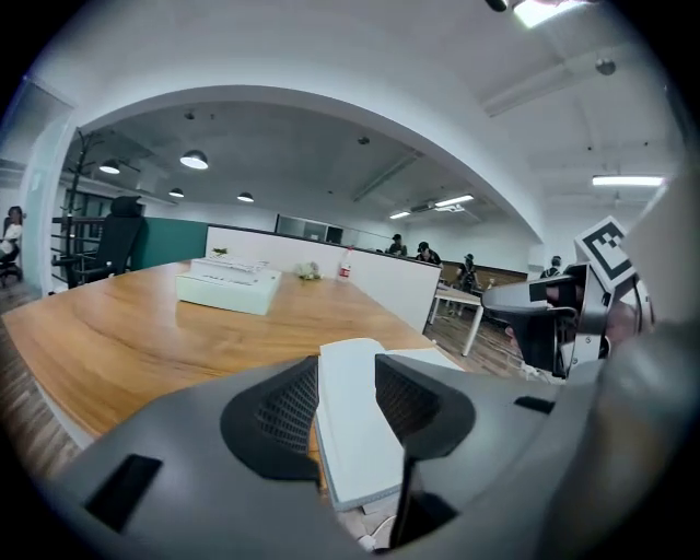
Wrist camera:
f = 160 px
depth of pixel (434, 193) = 4.29 meters.
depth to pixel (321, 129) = 2.58 meters.
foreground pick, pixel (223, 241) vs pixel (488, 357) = Pixel (223, 241).
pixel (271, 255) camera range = 0.93 meters.
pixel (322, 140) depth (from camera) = 2.91 meters.
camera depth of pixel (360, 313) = 0.52 meters.
